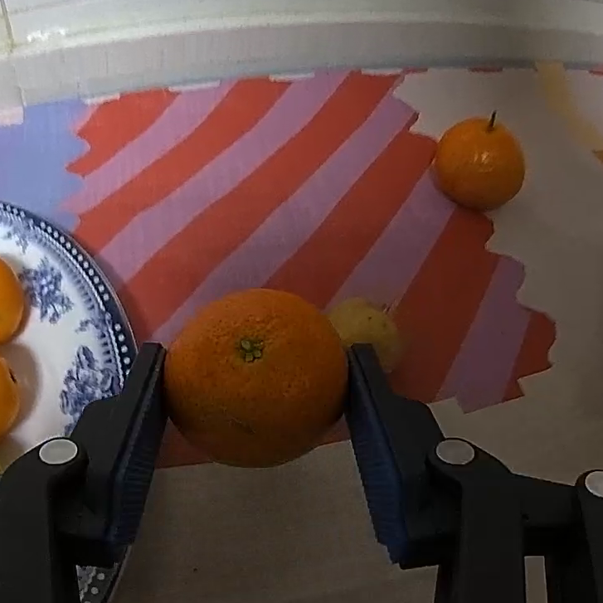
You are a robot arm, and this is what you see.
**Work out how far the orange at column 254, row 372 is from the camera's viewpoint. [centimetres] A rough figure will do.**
~9 cm.

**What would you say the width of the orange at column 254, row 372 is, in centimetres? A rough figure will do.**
~4 cm.

